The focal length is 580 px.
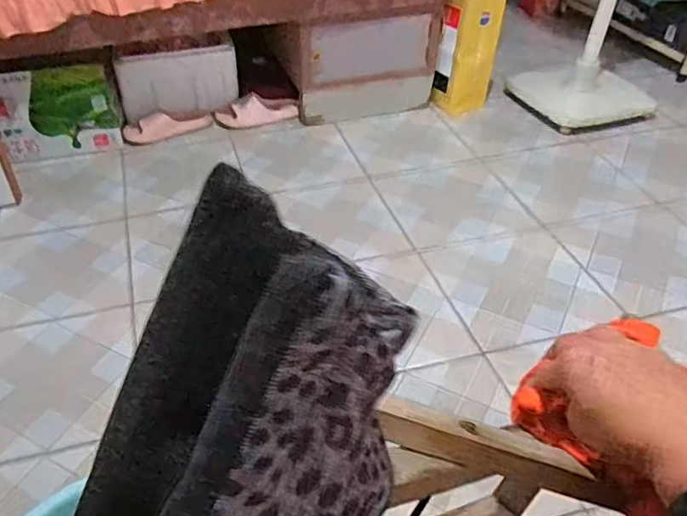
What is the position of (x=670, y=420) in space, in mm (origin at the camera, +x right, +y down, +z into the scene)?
(168, 85, 311)

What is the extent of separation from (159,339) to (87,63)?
4.409 feet

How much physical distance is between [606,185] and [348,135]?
2.012ft

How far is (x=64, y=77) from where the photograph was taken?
137.8cm

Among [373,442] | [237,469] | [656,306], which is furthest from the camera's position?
[656,306]

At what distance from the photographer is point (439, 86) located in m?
1.612

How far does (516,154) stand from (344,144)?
0.418m

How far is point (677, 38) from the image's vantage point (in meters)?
1.808

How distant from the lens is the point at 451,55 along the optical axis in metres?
1.556

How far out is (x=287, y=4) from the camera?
4.503 ft

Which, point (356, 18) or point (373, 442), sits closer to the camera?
point (373, 442)

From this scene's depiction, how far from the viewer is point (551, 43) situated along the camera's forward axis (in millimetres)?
1923

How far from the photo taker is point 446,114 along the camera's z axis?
159.0cm

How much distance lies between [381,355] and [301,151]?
1.294 metres

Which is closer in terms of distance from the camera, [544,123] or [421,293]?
[421,293]

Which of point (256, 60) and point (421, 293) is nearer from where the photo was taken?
point (421, 293)

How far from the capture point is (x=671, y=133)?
1528 millimetres

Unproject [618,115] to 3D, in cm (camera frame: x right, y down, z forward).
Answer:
(69.3, -35.6, 157.3)

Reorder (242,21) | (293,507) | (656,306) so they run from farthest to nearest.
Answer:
1. (242,21)
2. (656,306)
3. (293,507)

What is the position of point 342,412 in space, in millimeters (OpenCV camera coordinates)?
(-1, 60, 223)

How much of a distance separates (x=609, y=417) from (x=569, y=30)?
211.5 cm

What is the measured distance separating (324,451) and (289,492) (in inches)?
0.80

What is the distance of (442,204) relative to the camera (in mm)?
1333
